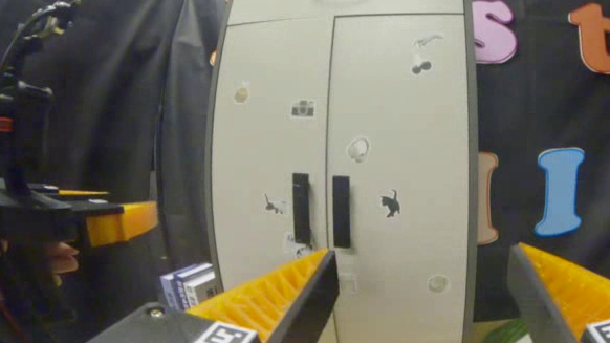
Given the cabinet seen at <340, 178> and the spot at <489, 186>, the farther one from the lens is the spot at <489, 186>.
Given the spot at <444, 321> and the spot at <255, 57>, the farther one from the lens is the spot at <255, 57>.
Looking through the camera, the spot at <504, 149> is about 0.882 metres away.
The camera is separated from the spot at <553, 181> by 0.824 metres.
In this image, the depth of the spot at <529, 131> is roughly 0.845 metres.
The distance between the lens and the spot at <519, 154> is 0.864 metres.
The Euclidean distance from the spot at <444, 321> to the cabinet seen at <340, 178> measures 0.362 metres.
